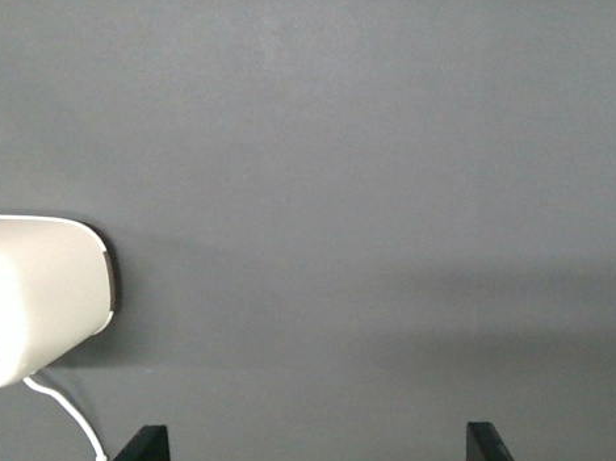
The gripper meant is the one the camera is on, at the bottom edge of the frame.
Check whether the white toaster-like appliance seen at (21,298) sits less than 20 centimetres away from the jaw tips.
No.
